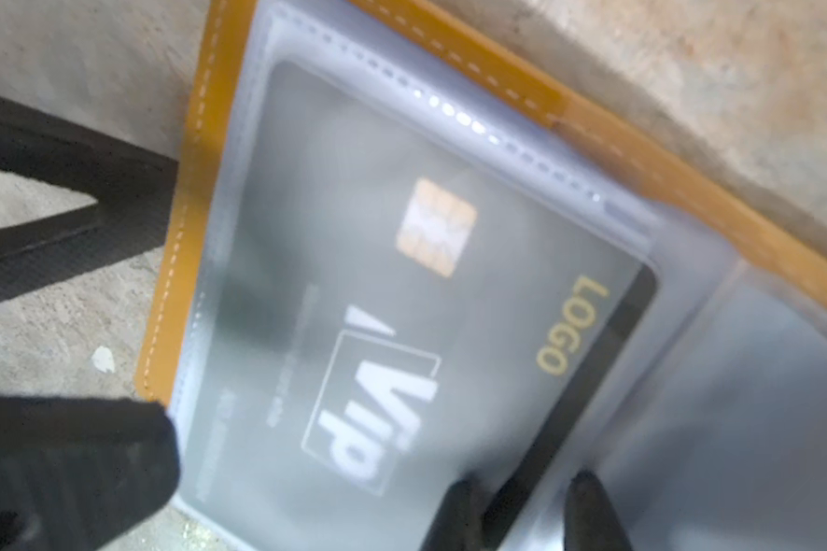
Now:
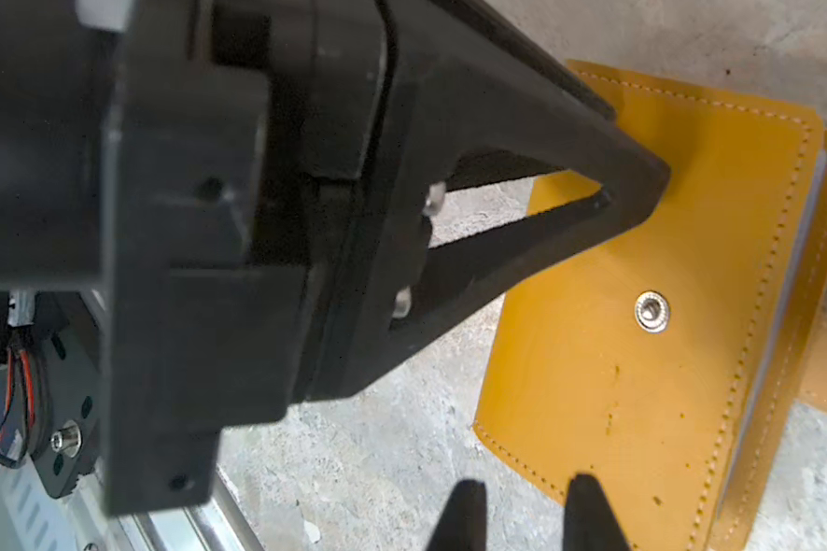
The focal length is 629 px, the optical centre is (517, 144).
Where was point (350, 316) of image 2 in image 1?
moved
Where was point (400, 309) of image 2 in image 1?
moved
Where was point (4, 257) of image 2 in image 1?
moved
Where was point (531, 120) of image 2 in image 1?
moved
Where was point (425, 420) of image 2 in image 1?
out of view
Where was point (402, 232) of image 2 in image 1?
moved
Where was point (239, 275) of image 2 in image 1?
moved
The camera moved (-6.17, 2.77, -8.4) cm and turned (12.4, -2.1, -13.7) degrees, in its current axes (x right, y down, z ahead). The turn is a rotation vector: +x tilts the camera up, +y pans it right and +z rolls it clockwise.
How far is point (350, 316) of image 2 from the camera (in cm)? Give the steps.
Match in image 1: it moved, so can't triangulate
Depth by eye ≈ 10.2 cm
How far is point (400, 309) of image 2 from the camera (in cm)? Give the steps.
Match in image 1: it moved, so can't triangulate
Depth by eye ≈ 11.2 cm
